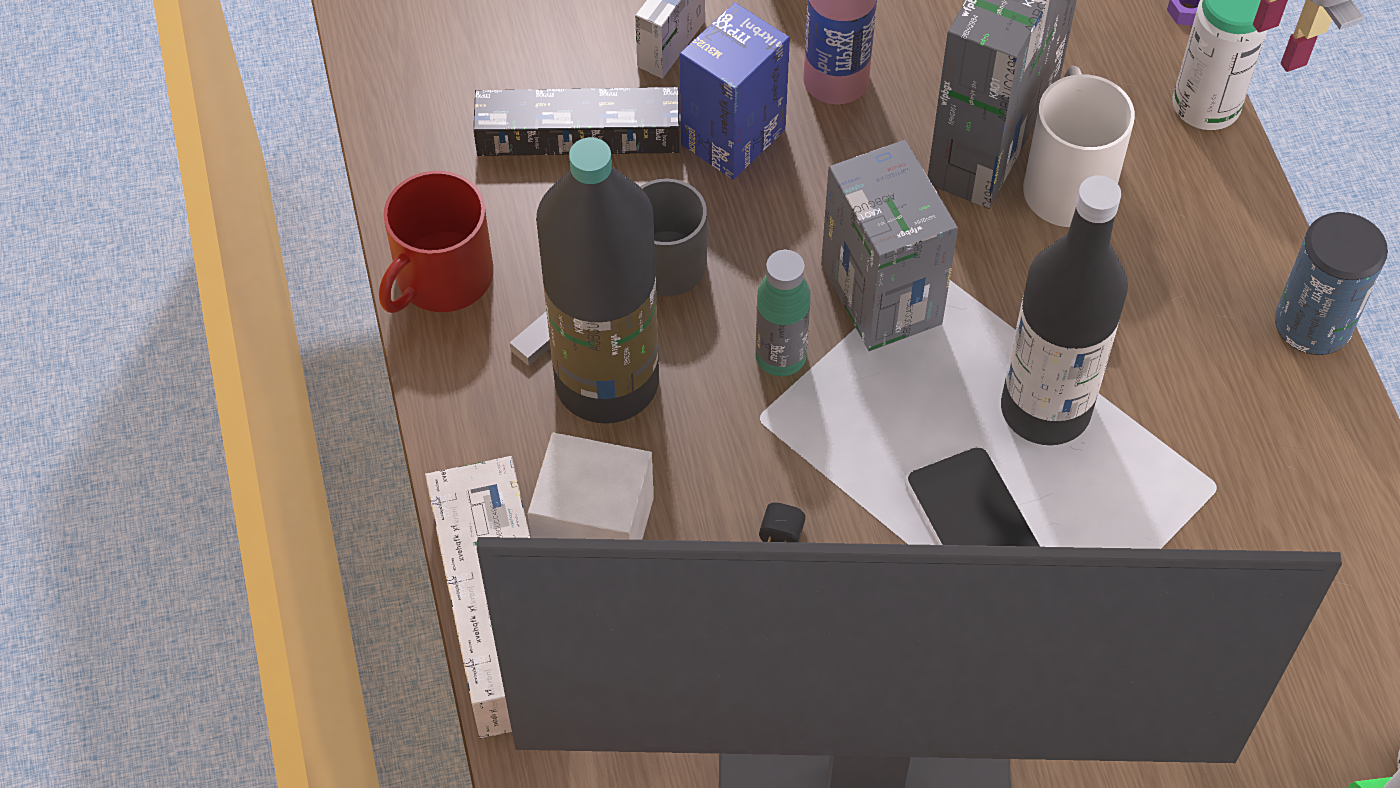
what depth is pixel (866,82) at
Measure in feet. 6.7
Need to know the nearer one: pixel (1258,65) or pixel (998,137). pixel (998,137)
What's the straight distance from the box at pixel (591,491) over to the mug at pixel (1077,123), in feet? 1.8
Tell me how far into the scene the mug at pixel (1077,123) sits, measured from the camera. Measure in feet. 6.5
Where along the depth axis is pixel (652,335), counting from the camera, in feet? 5.9
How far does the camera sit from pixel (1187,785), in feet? 5.6
